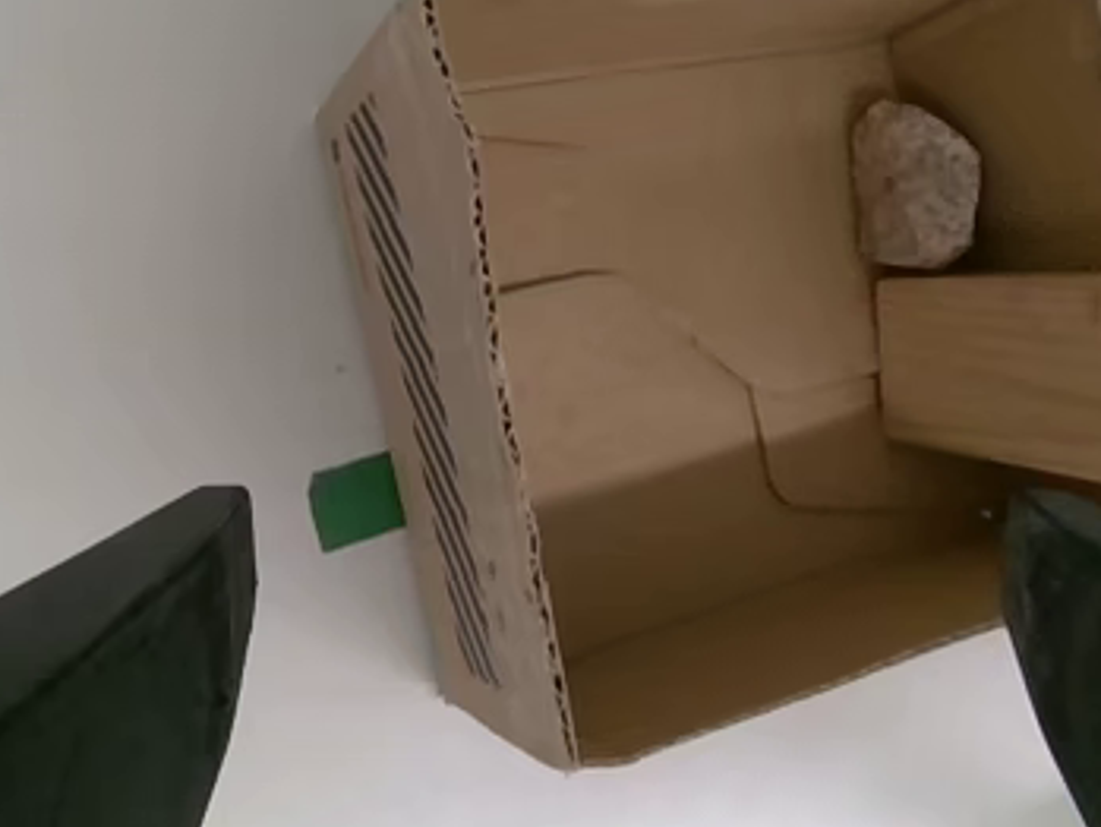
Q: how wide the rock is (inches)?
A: approximately 1.7 inches
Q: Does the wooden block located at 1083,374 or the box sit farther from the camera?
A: the box
